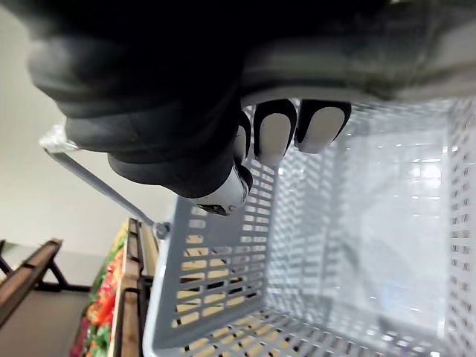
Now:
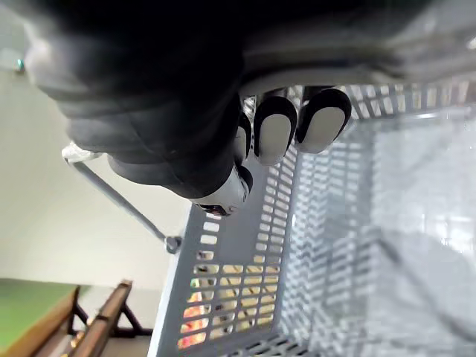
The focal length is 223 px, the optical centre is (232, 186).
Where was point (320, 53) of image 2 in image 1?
on the gripper
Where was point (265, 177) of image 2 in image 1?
hidden
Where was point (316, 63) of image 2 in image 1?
on the gripper
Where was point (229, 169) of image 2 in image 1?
on the gripper
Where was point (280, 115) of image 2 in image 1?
on the gripper
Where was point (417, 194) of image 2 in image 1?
hidden
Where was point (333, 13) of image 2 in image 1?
on the gripper
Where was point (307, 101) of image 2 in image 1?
on the gripper
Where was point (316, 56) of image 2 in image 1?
on the gripper
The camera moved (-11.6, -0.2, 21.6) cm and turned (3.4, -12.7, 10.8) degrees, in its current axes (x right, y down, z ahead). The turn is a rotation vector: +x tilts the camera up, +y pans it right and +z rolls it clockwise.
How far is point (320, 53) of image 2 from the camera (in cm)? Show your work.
Match in image 1: it moves with the camera, so can't triangulate
Depth by eye ≈ 6.2 cm
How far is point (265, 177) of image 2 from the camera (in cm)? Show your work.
Match in image 1: hidden, so can't triangulate
Depth by eye ≈ 27.5 cm
